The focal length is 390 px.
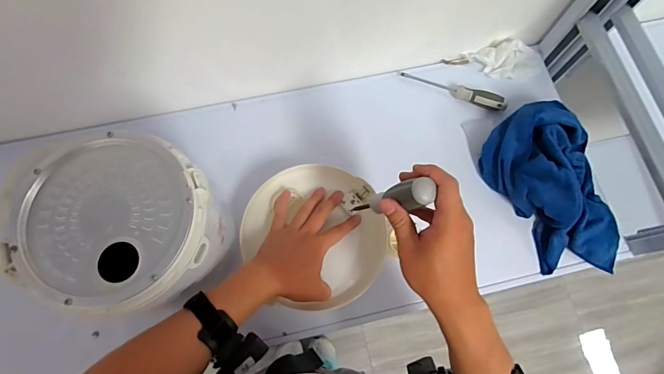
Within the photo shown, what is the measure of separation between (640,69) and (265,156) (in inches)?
24.85

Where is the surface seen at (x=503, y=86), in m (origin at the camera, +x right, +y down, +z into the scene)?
(0.308, -0.180, 0.696)

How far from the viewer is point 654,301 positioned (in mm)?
1645

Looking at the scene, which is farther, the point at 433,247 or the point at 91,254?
the point at 91,254

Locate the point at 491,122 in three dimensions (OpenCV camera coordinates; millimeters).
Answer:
(274, -111, 667)

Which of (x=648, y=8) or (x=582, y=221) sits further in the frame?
(x=648, y=8)

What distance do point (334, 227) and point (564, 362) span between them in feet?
4.74

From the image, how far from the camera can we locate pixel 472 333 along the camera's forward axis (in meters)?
0.36

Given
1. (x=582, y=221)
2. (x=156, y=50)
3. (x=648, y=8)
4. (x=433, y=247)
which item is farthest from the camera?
(x=648, y=8)

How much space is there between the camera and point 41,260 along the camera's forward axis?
40.0 cm

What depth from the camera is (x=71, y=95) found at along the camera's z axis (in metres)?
0.65

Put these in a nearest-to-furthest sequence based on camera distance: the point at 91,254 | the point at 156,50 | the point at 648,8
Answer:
1. the point at 91,254
2. the point at 156,50
3. the point at 648,8

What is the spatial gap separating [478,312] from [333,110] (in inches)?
17.21

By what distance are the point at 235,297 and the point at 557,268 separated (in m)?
0.49

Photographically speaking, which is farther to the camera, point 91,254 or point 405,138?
point 405,138

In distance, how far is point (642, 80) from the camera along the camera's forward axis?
61.9cm

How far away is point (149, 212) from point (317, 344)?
1116 millimetres

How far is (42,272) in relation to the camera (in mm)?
394

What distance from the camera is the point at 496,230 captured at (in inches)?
26.10

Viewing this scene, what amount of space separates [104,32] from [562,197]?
29.47 inches

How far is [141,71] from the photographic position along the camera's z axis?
0.66 m

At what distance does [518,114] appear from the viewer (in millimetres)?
619

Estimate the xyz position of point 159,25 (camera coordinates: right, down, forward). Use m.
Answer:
(-0.283, -0.264, 0.635)
